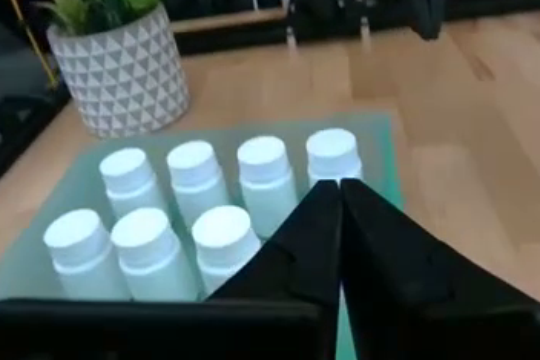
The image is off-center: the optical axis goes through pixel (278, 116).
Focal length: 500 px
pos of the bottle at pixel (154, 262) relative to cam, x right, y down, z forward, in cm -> (-7.6, 8.9, 30.2)
